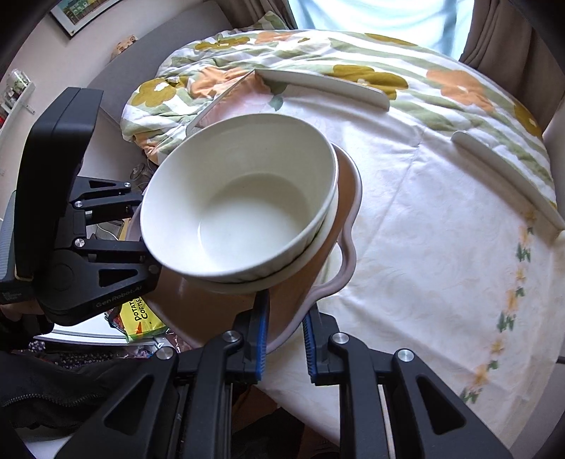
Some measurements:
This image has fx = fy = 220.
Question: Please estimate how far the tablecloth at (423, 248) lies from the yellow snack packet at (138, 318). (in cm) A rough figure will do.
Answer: 112 cm

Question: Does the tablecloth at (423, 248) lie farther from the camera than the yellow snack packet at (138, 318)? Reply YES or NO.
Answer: NO

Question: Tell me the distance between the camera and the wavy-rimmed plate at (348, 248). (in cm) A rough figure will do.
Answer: 10 cm

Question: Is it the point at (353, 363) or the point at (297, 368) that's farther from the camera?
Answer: The point at (297, 368)

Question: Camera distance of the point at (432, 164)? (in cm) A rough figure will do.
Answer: 21 cm

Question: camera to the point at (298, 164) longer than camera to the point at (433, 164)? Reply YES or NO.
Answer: NO

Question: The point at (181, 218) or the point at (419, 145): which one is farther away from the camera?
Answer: The point at (419, 145)

